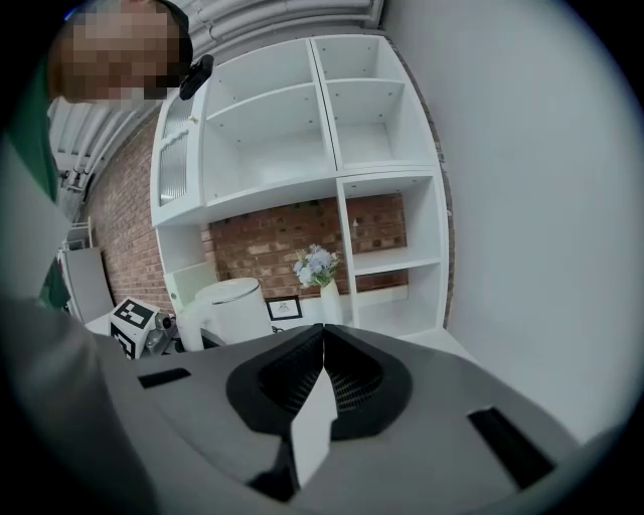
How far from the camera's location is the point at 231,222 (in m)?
0.72

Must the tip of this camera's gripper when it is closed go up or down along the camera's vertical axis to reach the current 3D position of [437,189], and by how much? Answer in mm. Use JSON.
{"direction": "up", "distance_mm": 229}

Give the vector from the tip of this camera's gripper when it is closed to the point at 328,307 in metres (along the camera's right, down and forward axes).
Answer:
(0.025, 0.152, 0.432)

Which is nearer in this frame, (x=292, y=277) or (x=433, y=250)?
(x=433, y=250)

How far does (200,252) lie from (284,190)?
594 mm

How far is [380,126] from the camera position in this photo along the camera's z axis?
54.9 cm

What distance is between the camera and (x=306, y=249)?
0.72 m

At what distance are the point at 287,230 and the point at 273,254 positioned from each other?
142 mm

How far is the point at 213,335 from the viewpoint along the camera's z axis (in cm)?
21.4

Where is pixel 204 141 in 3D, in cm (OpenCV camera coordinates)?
(-40.4, -37.5, 37.0)

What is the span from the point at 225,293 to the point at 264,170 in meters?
0.58

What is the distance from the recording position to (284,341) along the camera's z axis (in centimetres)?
8.1

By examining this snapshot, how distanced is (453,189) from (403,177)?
56.3 cm

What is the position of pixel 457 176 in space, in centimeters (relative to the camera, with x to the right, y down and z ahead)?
(67.7, -38.1, 57.8)

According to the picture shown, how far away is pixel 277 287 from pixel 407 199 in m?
0.73

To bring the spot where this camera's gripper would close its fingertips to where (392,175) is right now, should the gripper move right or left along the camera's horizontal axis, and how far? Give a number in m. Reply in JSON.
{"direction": "right", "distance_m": 0.190}

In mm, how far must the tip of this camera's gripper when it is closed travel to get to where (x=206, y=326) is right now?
239

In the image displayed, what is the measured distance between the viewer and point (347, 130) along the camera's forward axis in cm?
56.2

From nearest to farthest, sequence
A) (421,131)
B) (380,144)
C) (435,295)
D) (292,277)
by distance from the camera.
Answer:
(421,131) < (435,295) < (380,144) < (292,277)

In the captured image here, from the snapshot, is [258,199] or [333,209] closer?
[258,199]

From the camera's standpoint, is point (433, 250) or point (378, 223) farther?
point (378, 223)

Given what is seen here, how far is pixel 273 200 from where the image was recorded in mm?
514

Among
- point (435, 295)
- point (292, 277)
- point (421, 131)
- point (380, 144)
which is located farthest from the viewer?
point (292, 277)

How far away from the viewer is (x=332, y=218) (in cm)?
69.5

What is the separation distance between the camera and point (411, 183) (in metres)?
0.43

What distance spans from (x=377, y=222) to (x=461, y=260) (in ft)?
1.72

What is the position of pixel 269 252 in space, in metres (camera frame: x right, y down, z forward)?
(-0.273, 0.007, 0.737)
